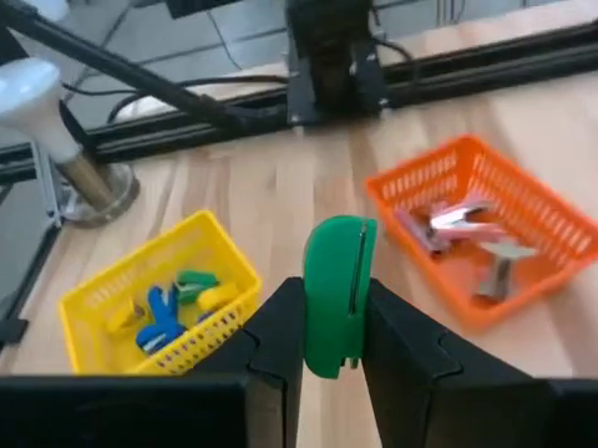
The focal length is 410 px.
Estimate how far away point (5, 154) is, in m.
0.629
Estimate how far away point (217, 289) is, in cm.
36.0
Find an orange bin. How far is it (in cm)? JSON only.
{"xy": [542, 204], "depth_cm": 30.8}
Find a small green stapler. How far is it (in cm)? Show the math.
Location: (338, 293)
Opposite edges: (324, 378), (344, 216)
Apparent size = √((344 − 324)² + (378 − 216)²) = 163 px
Real size ≈ 3.9 cm
Distance from the camera = focal length × real size ÷ apparent size = 410 × 3.9 ÷ 163 = 9.8 cm
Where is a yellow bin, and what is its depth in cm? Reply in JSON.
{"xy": [94, 316], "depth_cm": 36.4}
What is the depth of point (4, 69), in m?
0.409
